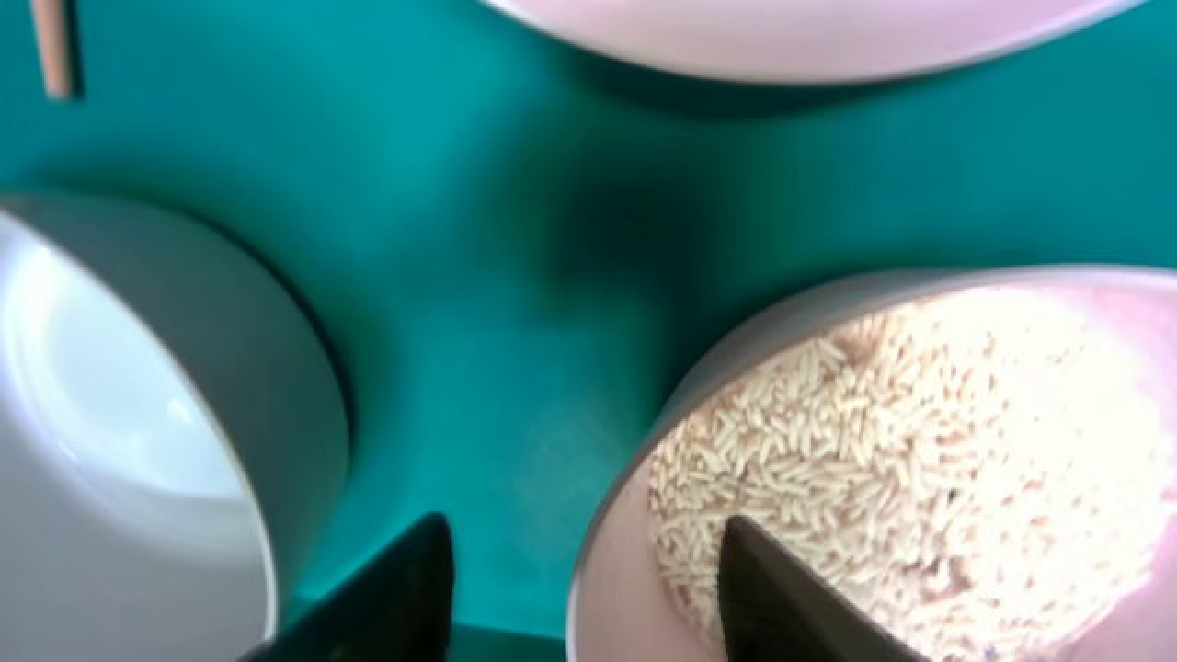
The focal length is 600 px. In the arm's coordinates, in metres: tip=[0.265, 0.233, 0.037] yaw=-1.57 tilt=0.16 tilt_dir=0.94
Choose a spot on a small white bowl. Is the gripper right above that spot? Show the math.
Small white bowl: pixel (799, 43)
Where the gripper would land: (608, 419)
Offset right in the image: about 0.031 m
Offset up in the image: about 0.076 m
Image right, in the arm's axes = (cos(yaw), sin(yaw)) = (cos(-1.57), sin(-1.57)) = (0.001, -1.000)
Image up, in the arm's axes = (-sin(yaw), cos(yaw)) = (1.000, 0.001)
Move = offset right * image right + offset up * image up = 0.031 * (0.001, -1.000) + 0.076 * (1.000, 0.001) = (0.076, -0.031) m
Goal = tip + move = (0.265, 0.233) + (0.076, -0.031) = (0.341, 0.202) m
Length of the move = sqrt(0.076^2 + (-0.031)^2) = 0.082 m
Lined up (within 0.02 m)? 0.082 >= 0.02, so no
